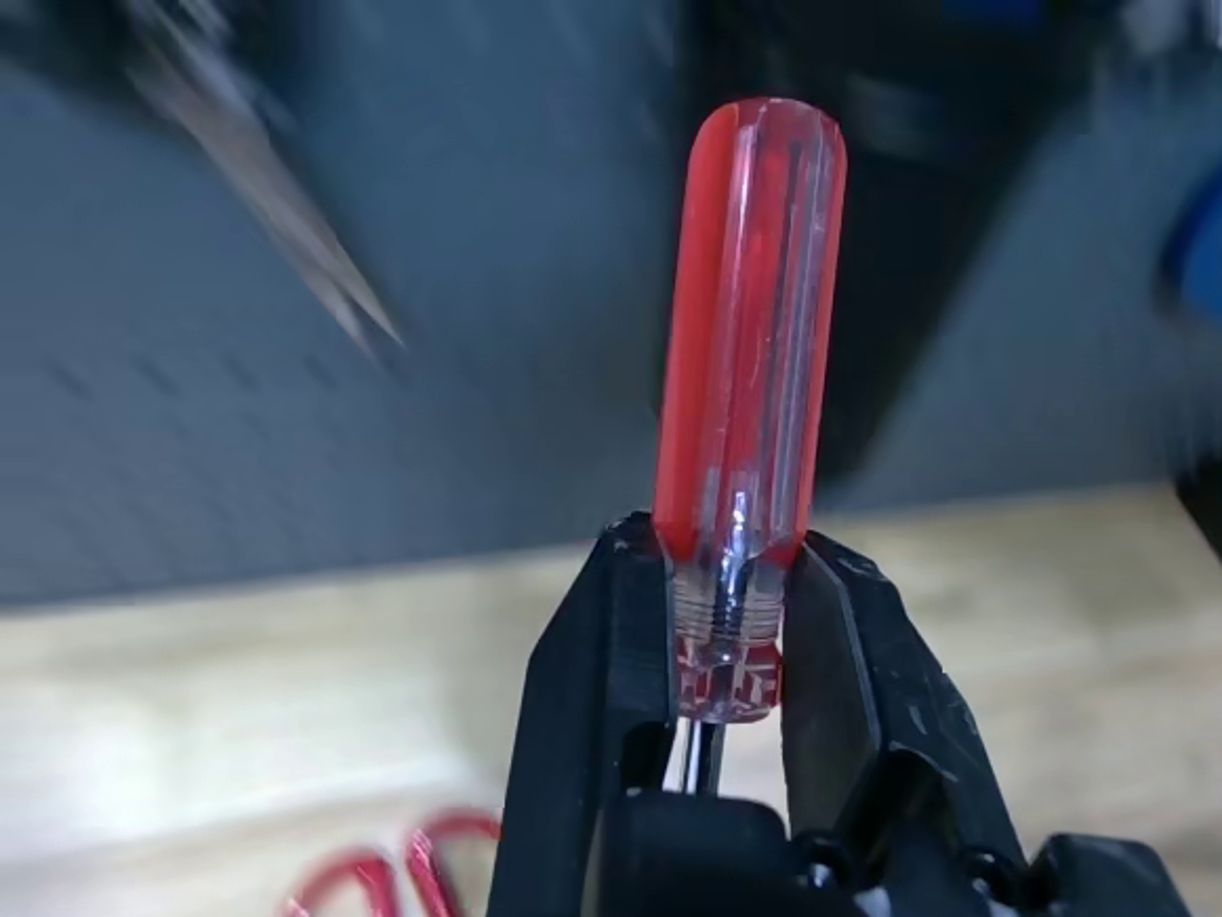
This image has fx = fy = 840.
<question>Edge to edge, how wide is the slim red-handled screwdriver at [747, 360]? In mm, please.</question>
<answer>Just about 23 millimetres.</answer>
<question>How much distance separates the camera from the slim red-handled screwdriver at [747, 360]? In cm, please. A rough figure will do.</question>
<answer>Roughly 12 centimetres.</answer>
